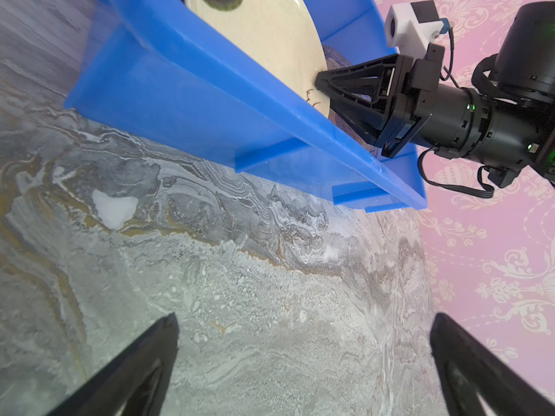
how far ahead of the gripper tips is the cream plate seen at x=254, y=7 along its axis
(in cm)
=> 18.5cm
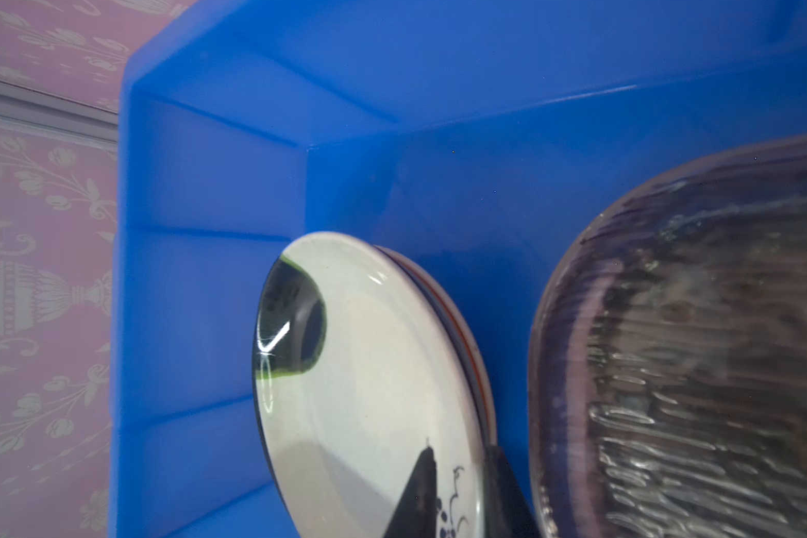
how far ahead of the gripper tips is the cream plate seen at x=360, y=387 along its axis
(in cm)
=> 5.9cm
